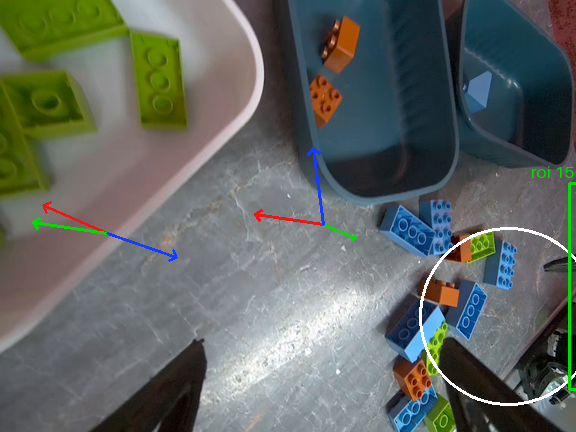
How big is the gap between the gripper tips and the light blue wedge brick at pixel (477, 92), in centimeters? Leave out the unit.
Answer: 35
